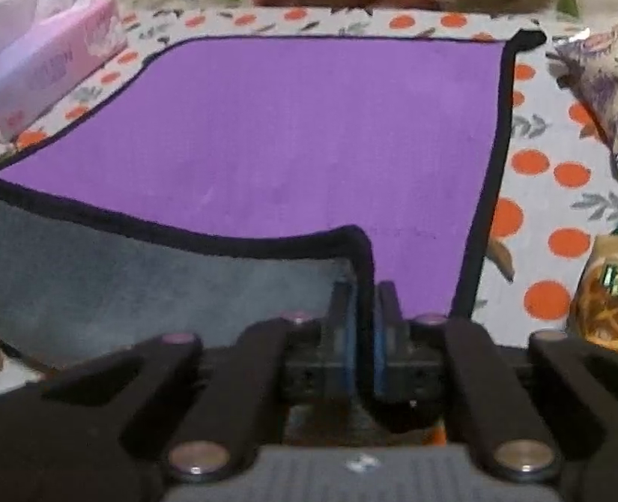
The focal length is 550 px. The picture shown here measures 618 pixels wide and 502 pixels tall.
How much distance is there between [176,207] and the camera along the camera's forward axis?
12.15 inches

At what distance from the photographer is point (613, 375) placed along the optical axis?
0.074 metres

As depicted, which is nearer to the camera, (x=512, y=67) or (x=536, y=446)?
(x=536, y=446)

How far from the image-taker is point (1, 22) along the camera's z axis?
38.9 cm

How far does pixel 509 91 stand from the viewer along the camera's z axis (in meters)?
0.321

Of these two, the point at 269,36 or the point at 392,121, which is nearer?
the point at 392,121

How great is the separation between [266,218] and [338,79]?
135 millimetres

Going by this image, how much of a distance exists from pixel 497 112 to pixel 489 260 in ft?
0.372

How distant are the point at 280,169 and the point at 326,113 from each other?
5.7 centimetres

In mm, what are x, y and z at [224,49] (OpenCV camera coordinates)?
(-73, -166, 438)

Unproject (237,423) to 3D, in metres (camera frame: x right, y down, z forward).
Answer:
(-0.009, 0.022, 0.068)

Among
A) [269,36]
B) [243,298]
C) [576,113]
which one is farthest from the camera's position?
[269,36]

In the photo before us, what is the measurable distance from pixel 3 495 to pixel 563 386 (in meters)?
0.073

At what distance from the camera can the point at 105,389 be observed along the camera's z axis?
7.9cm

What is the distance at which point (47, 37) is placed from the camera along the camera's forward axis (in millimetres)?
412

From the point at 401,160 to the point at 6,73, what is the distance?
0.324m

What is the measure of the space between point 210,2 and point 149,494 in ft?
1.963

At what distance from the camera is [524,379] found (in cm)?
8.4

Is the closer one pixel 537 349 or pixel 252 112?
pixel 537 349

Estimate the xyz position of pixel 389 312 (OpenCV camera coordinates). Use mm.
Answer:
(16, 13, 113)

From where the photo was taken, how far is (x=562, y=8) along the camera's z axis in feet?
1.416

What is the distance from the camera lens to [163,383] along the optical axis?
78mm

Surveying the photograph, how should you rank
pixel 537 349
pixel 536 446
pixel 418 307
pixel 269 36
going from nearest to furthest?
pixel 536 446 < pixel 537 349 < pixel 418 307 < pixel 269 36
